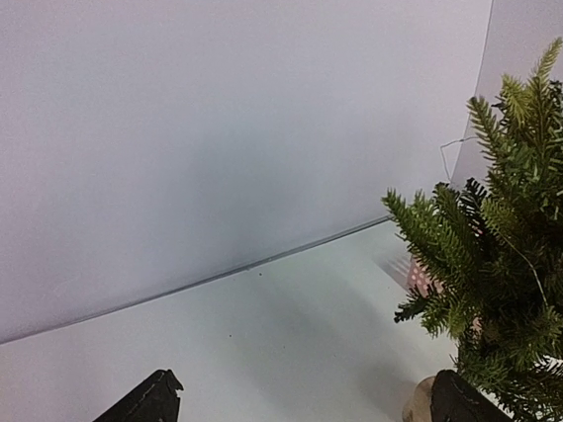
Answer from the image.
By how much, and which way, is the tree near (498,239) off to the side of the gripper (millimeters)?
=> 117 millimeters to the right
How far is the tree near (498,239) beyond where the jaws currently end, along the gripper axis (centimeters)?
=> about 10.0 centimeters
